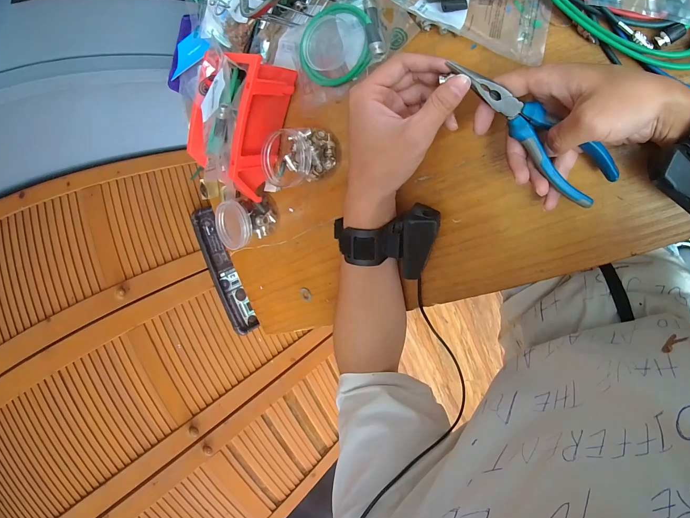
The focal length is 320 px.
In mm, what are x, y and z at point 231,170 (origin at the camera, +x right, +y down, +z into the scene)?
(-135, -100, 351)

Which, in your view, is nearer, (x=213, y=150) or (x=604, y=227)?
(x=604, y=227)

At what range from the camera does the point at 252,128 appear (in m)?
0.34

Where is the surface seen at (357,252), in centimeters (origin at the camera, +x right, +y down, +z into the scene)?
(1.1, -0.6, 28.8)

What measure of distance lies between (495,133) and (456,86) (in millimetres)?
69

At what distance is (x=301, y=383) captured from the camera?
1051mm

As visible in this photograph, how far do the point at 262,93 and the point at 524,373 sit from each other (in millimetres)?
430

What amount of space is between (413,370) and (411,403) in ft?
3.60

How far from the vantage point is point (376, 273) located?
310mm

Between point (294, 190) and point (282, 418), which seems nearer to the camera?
point (294, 190)

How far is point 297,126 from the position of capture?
1.226 ft

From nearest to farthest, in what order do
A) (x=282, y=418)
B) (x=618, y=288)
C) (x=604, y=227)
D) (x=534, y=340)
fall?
(x=604, y=227) < (x=618, y=288) < (x=534, y=340) < (x=282, y=418)

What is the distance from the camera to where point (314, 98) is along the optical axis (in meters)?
0.35

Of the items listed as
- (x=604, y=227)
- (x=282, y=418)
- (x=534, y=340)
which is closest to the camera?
(x=604, y=227)

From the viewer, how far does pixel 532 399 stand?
26.0 cm

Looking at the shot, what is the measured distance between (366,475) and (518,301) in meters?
0.32

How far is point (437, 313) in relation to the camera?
1.19 metres

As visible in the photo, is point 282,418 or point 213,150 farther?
point 282,418

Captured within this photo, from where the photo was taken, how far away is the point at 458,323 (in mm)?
1165

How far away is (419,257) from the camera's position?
0.30 m

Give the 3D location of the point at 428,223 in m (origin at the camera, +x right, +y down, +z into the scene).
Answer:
(0.071, -0.030, 0.271)

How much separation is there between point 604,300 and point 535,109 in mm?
258

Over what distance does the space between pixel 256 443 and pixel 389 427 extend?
766 millimetres
